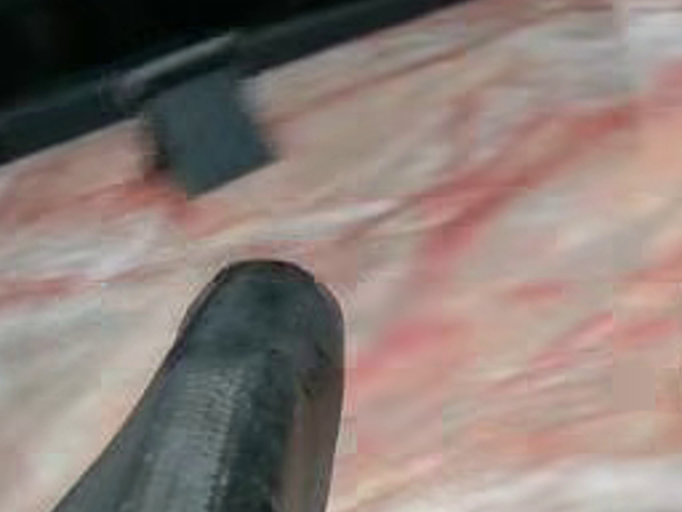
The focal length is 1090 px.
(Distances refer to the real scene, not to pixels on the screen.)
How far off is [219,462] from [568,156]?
501mm

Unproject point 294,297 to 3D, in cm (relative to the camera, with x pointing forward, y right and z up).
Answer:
(9.6, -0.4, -0.4)

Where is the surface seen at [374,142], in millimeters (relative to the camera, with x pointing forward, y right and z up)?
(661, 21, 70)

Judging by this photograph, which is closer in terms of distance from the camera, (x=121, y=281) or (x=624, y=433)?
(x=624, y=433)

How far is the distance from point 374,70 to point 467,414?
1.574 feet

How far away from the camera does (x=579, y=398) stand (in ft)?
1.181

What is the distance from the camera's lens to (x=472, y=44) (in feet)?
2.637

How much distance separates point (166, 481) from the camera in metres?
0.068

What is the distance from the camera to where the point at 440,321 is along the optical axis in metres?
0.434

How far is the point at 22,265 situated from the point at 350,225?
211 mm

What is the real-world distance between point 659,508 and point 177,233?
0.370 m

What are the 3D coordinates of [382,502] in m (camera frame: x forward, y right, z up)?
(0.343, 0.014, -0.078)

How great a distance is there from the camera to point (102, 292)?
569 millimetres

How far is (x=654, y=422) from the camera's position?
13.24 inches

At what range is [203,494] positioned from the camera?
6.6 centimetres

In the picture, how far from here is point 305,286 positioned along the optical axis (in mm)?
100

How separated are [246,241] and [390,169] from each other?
0.313 feet

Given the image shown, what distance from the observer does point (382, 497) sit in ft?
1.134

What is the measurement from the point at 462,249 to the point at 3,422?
0.211 metres
